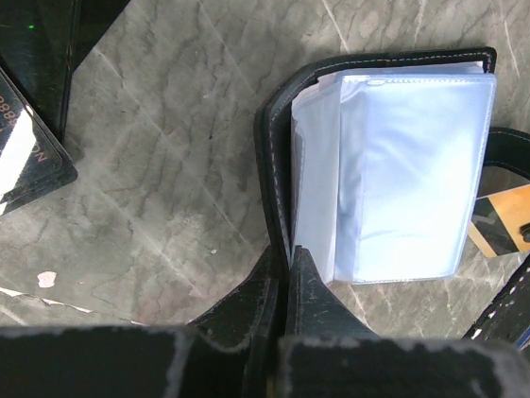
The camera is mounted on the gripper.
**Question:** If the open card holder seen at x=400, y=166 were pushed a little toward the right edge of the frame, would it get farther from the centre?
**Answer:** yes

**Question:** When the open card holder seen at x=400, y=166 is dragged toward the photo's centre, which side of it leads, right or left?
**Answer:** left

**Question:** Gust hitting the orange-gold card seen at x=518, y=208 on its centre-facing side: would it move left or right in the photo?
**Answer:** right

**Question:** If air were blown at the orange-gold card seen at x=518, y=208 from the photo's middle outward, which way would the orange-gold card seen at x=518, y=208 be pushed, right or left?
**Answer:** right

